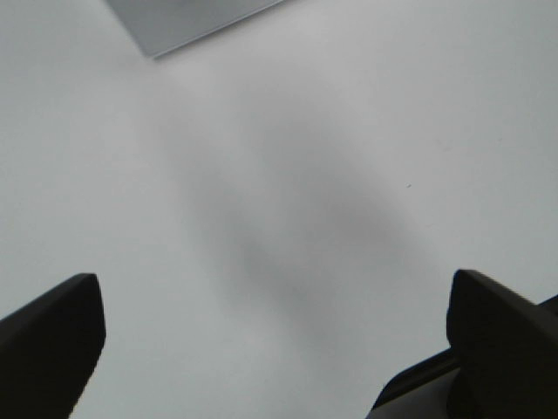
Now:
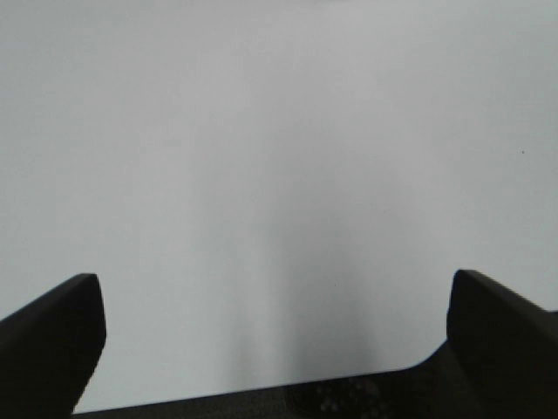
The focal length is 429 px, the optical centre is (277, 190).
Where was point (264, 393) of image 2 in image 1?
out of view
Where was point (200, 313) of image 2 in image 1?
out of view
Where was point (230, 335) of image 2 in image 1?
out of view
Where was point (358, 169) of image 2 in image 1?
[266, 262]
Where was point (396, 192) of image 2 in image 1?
[307, 276]
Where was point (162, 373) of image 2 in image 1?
out of view
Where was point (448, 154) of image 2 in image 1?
[347, 220]
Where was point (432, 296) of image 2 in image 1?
[364, 372]
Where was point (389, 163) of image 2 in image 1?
[294, 246]
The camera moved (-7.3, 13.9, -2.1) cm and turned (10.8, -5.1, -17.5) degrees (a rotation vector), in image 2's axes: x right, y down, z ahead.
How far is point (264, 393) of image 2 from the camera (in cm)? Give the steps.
Same point in image 1: out of view, so can't triangulate
Depth by eye ≈ 29.7 cm
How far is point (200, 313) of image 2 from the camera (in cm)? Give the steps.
Same point in image 1: out of view, so can't triangulate
Depth by eye ≈ 31.7 cm
